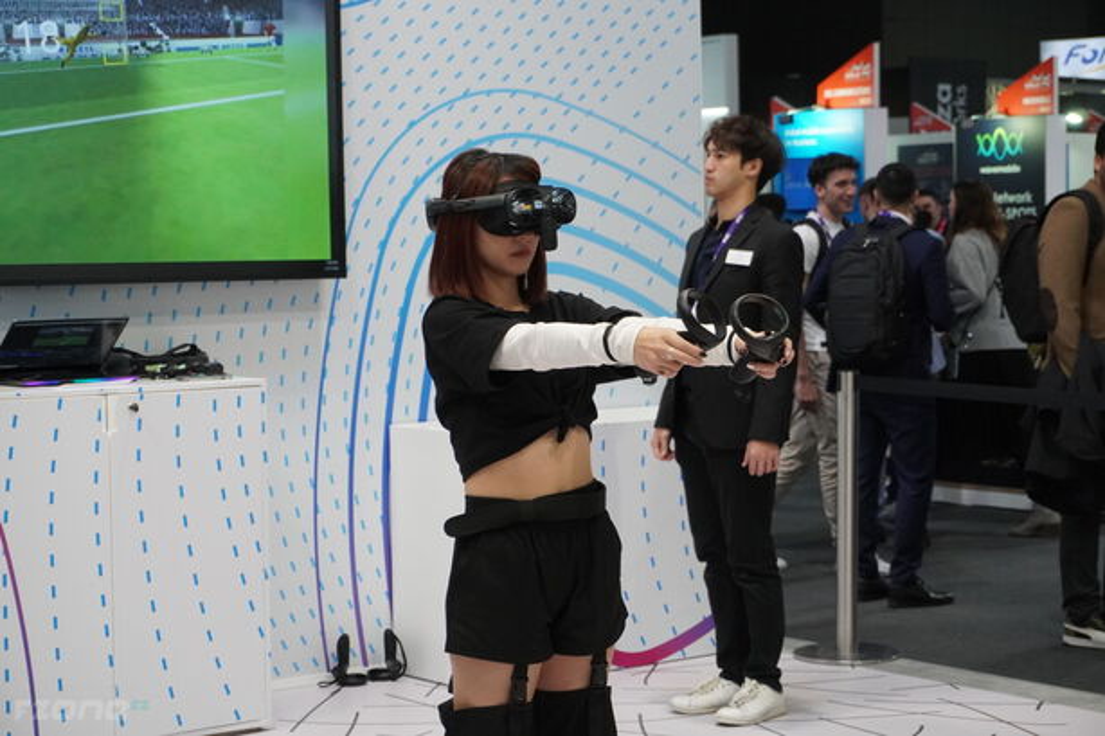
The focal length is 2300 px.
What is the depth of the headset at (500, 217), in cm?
421.0
